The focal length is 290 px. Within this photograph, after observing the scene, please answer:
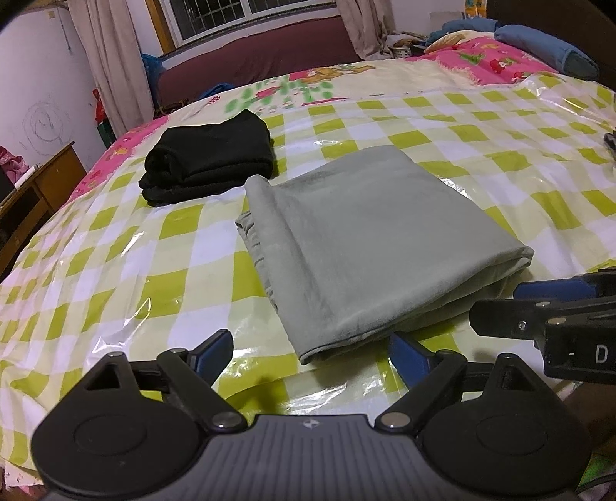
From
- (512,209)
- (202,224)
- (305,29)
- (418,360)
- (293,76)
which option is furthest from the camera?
(305,29)

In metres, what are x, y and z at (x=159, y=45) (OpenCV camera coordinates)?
(-1.219, -1.787, 1.557)

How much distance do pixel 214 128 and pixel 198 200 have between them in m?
0.202

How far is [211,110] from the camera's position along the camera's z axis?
0.847 metres

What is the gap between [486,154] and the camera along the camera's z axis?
1.056 ft

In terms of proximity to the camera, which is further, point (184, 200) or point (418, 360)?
point (184, 200)

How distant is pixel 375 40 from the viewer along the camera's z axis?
1530mm

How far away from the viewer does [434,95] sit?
21.40 inches

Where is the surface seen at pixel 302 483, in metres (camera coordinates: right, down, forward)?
(-0.002, 0.039, 0.041)

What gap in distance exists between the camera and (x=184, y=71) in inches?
65.42

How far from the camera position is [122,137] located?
101.2 centimetres

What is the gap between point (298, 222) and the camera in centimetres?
23.1

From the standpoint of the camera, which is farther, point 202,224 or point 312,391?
point 202,224

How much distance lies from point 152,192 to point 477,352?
44.3 centimetres

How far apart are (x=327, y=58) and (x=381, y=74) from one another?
4.234ft

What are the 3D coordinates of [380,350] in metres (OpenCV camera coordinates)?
(0.042, 0.051, 0.167)

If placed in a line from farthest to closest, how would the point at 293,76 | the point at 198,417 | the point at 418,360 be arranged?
the point at 293,76
the point at 418,360
the point at 198,417

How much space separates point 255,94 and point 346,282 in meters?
0.939

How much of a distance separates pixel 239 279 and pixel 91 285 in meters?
0.237

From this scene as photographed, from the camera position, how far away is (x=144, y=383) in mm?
84

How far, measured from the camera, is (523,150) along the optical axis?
12.16 inches

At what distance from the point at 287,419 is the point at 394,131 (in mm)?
461
